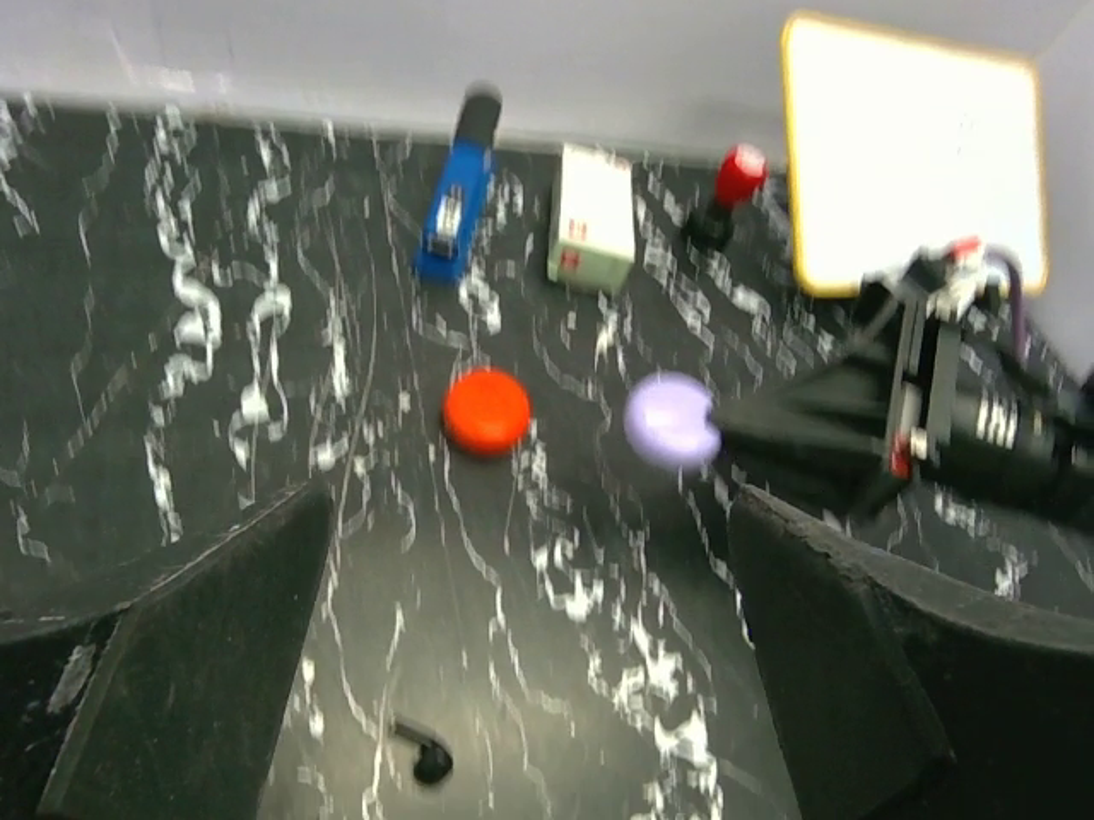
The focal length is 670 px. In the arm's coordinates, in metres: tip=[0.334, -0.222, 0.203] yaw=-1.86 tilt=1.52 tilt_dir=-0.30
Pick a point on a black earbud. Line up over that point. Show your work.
Black earbud: pixel (435, 764)
Spot straight below the gripper: (408, 705)
Gap right in the image ~ 0.013 m
Gap up in the image ~ -0.024 m
Image right, in the arm's axes = (cos(yaw), sin(yaw)) = (cos(-1.86), sin(-1.86)) = (-0.285, -0.958)
Image up, in the arm's axes = (-sin(yaw), cos(yaw)) = (0.958, -0.285)
Move = gap right * image right + gap up * image up = 0.013 * (-0.285, -0.958) + (-0.024) * (0.958, -0.285) = (-0.027, -0.006) m
Goal = tip + move = (0.334, -0.222) + (-0.027, -0.006) = (0.307, -0.228) m
Distance to move = sqrt((-0.027)**2 + (-0.006)**2) = 0.028 m
Lined up already (within 0.02 m)? 0.028 >= 0.02, so no
